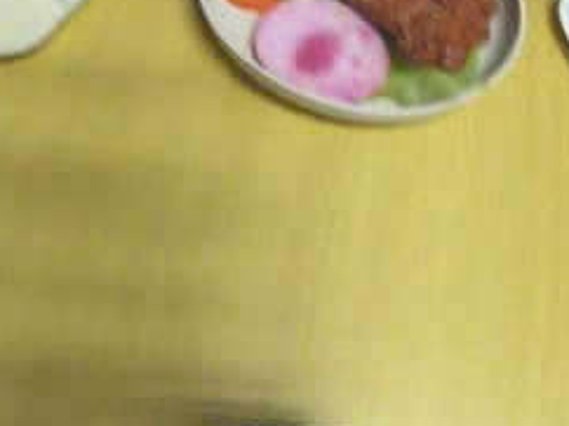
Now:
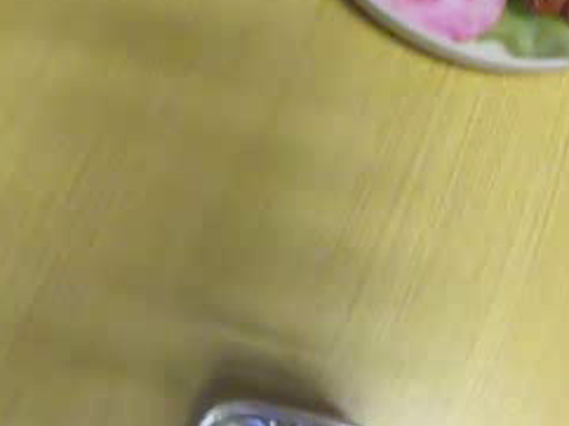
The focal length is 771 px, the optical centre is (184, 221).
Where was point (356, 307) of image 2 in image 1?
[312, 353]
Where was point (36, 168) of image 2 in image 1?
[5, 269]
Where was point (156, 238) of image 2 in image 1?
[125, 316]
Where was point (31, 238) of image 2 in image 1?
[13, 332]
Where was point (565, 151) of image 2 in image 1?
[465, 185]
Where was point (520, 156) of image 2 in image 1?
[427, 195]
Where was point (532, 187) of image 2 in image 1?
[443, 219]
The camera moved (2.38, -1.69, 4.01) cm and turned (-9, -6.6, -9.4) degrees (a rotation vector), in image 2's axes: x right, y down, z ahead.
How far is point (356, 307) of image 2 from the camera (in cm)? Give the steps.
Same point in image 1: (312, 353)
Lens distortion: too large to triangulate
Depth: about 32.6 cm
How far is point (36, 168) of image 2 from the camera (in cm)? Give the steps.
Same point in image 1: (5, 269)
Lens distortion: too large to triangulate
Depth: about 35.5 cm
